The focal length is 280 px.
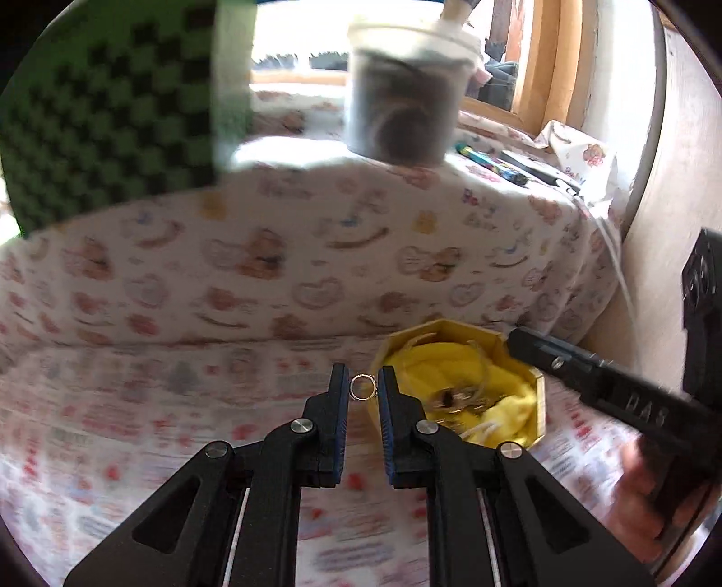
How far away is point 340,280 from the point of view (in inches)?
7.65

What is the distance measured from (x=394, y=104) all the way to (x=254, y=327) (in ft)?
0.620

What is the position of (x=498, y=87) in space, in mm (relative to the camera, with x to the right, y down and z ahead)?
(202, -311, 274)

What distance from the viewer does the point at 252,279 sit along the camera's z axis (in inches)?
6.98

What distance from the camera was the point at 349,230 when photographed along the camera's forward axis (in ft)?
0.558

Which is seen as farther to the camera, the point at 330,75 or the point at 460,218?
the point at 330,75

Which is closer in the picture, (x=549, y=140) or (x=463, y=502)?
(x=463, y=502)

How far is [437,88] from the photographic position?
129 millimetres

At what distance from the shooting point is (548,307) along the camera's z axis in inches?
10.10

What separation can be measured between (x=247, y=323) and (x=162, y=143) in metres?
0.148

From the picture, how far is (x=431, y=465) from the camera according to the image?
65 mm

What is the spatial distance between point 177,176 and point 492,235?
0.670ft

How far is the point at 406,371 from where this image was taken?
0.636 ft

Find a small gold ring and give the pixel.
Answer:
(362, 387)

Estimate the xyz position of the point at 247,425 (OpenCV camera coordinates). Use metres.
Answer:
(-0.077, 0.085, 0.166)

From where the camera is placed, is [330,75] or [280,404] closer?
[280,404]

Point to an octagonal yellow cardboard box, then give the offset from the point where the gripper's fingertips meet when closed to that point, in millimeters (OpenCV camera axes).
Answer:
(537, 398), offset (119, 30, 19)

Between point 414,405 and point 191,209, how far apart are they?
0.152 m

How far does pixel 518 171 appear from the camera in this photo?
0.613 ft
